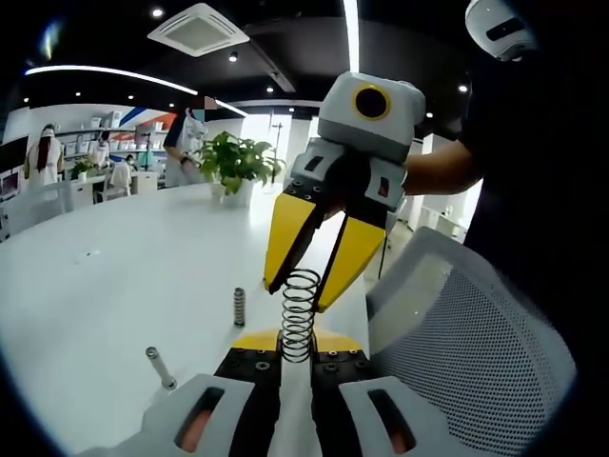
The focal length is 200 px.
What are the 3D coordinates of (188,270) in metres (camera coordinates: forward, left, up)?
(0.330, 0.209, -0.063)

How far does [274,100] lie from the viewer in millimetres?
4412

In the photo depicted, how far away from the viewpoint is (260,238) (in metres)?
0.541

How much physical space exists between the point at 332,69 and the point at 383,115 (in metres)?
4.289

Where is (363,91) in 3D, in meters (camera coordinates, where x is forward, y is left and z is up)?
(0.111, -0.045, 0.104)

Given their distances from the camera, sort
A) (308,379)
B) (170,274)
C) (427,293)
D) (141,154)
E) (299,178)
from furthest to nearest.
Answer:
(141,154) → (170,274) → (427,293) → (308,379) → (299,178)

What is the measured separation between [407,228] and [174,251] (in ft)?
16.001

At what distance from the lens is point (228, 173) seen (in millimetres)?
757

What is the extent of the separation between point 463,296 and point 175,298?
396 millimetres

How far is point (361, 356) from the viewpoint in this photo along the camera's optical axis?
0.074 meters

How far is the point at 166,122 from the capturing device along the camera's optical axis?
3.736 meters

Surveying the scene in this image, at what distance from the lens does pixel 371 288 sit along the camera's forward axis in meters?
0.364

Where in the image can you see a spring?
[302,308]

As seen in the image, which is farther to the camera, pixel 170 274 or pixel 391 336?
pixel 170 274

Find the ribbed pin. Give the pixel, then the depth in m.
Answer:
(239, 307), 0.225 m

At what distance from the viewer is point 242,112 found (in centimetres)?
500.4

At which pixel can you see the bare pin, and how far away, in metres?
(160, 367), 0.114 metres

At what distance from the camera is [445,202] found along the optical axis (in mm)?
3590

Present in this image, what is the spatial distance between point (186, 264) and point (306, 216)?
0.347 metres

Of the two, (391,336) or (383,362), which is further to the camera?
(391,336)
